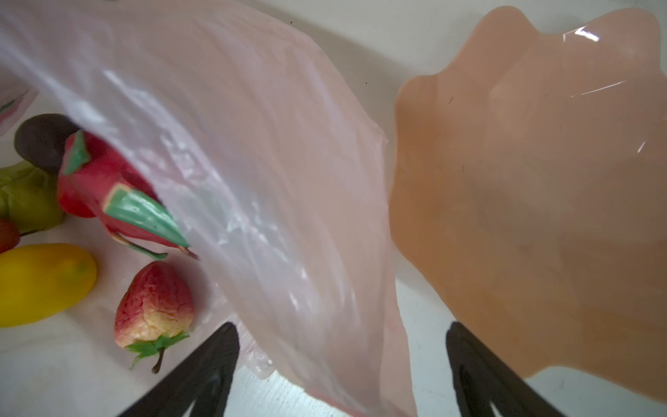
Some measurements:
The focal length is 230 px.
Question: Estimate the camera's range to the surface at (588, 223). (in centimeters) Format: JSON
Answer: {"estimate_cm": 20.4}

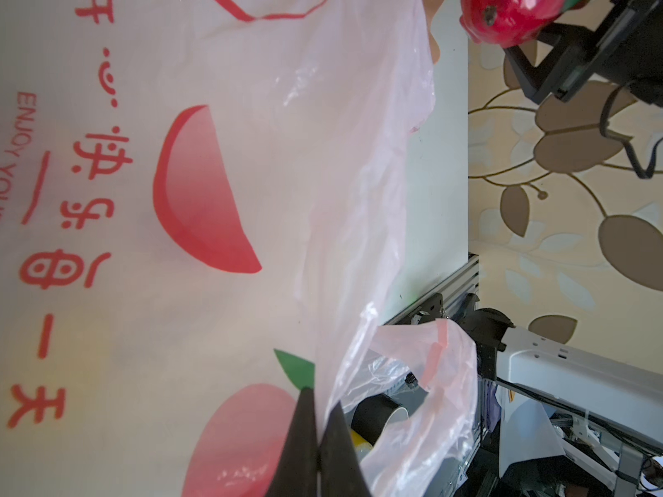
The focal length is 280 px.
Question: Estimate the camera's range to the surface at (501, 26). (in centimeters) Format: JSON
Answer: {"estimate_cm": 25.0}

